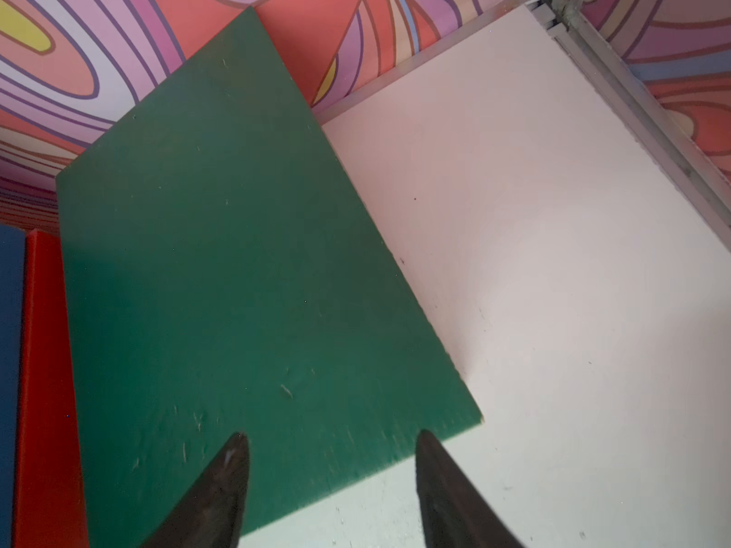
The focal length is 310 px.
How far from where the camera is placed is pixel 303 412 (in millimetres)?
167

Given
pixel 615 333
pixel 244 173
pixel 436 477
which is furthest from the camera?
pixel 615 333

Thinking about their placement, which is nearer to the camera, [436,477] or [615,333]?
[436,477]

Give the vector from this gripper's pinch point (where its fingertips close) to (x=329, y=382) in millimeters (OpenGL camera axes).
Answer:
(-11, -5, -73)

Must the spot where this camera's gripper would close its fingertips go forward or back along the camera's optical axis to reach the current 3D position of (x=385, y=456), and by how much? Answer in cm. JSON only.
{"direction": "forward", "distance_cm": 5.8}

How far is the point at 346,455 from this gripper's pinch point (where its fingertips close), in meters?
0.072

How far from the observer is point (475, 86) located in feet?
1.066

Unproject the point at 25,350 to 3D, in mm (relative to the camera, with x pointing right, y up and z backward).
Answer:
(-291, -61, -233)

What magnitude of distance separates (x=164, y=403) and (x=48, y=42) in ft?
0.990

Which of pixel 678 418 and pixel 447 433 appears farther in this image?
pixel 678 418

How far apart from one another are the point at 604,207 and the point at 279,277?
26.5 centimetres

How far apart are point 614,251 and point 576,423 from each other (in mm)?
126

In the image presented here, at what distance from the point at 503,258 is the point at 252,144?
8.82 inches

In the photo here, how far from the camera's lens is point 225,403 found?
0.590ft

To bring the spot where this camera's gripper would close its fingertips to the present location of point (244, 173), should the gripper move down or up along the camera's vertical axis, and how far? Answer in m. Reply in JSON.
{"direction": "up", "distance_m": 0.120}

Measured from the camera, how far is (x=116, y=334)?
8.50 inches

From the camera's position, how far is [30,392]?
8.91 inches

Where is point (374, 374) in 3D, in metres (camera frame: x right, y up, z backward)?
(0.004, -0.049, -0.163)

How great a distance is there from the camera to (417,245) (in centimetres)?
29.8

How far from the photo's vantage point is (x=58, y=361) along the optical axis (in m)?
0.251

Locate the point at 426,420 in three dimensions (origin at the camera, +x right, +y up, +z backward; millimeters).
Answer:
(28, -66, -152)

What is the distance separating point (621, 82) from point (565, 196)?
0.381 feet

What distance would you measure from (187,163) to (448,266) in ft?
0.784

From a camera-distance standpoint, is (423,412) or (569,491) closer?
(423,412)

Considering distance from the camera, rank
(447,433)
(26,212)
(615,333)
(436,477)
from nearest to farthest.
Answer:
(436,477) < (447,433) < (615,333) < (26,212)

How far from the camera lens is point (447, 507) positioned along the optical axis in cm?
7.1

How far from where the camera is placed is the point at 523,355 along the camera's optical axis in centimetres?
25.6
